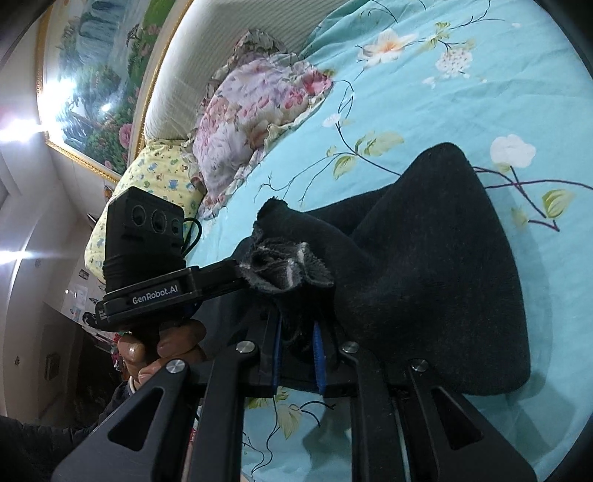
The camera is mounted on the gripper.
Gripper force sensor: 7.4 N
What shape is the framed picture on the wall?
The framed picture looks rectangular.
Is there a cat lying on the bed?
No, there isn't.
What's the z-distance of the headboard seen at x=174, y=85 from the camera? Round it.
46 centimeters
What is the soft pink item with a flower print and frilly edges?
It is a pillow with a ruffled edge.
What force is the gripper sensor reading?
The gripper force sensor reads 7.4 N.
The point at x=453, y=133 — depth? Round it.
12 centimeters
